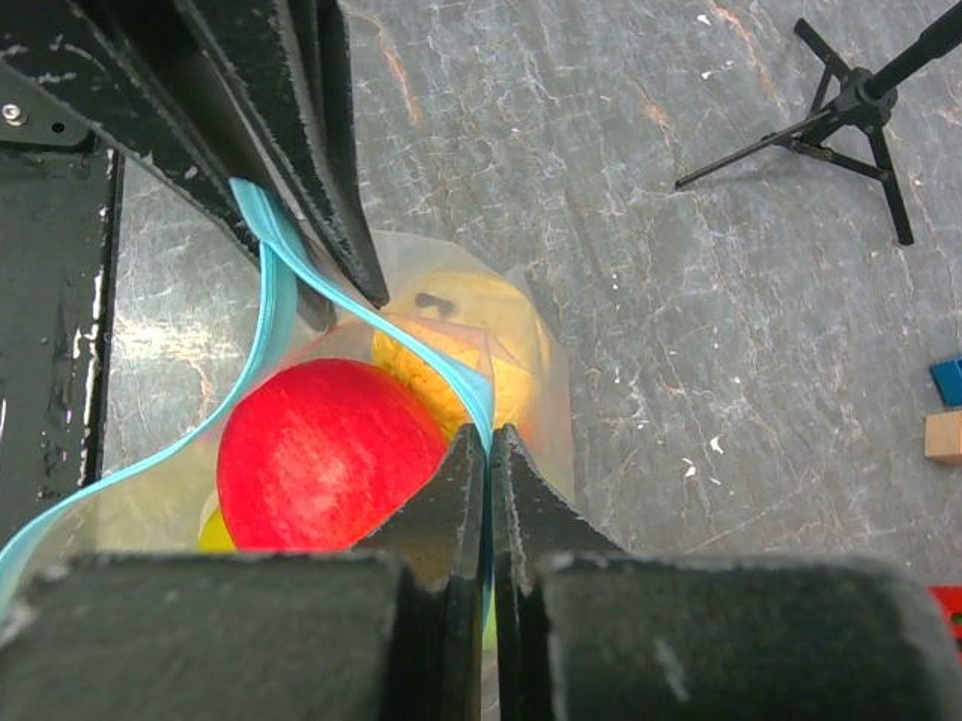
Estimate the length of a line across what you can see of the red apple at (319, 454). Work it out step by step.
Actual size ≈ 6.6 cm
Endpoints: (230, 534), (397, 385)
Size in pixels = √((397 − 230)² + (534 − 385)²) = 224 px
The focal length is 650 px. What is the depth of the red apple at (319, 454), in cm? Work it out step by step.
Depth = focal length × actual size ÷ size in pixels = 650 × 6.6 ÷ 224 = 19.2 cm
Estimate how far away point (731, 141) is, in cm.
46.1
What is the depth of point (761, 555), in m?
0.401
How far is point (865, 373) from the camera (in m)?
0.446
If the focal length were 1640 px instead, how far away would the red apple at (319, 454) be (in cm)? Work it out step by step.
Depth = focal length × actual size ÷ size in pixels = 1640 × 6.6 ÷ 224 = 48.3 cm
